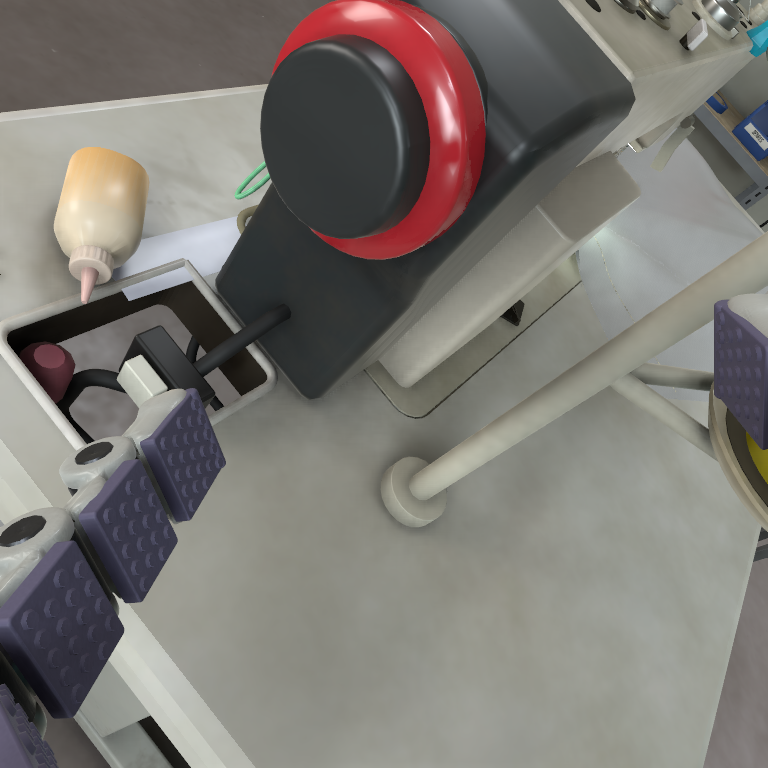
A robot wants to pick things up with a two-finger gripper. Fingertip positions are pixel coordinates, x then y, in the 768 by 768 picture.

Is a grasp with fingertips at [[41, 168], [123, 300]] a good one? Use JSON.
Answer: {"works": false, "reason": "blocked"}

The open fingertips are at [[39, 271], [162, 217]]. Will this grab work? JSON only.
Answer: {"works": true}

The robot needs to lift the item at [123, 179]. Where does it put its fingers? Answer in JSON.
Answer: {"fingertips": [[7, 233], [175, 229]]}

